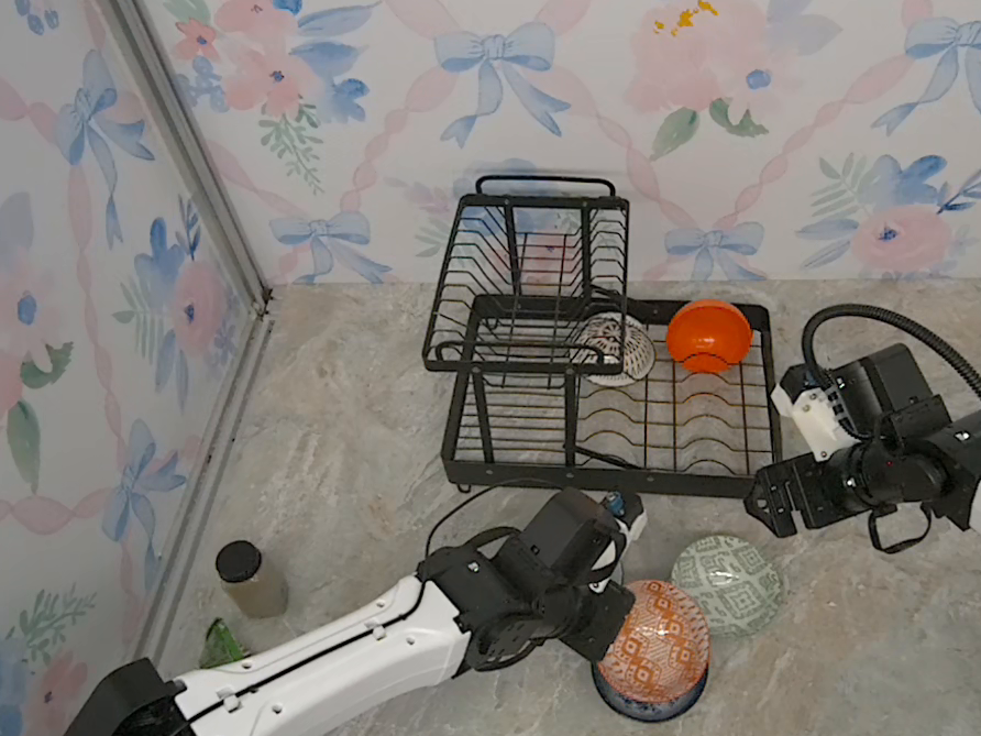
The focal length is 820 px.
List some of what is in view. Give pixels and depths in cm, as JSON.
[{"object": "black lid jar", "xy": [240, 568], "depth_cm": 84.4}]
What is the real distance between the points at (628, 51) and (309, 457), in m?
0.641
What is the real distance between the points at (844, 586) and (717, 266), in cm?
51.7
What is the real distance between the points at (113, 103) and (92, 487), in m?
0.426
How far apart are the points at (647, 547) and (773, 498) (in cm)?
26.3
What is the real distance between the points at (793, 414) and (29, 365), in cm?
71.7
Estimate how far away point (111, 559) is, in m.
0.921
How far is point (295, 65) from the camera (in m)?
0.988
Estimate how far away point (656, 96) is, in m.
1.027
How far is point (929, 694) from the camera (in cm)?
86.3
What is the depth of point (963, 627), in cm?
91.0
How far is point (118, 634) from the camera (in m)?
0.932
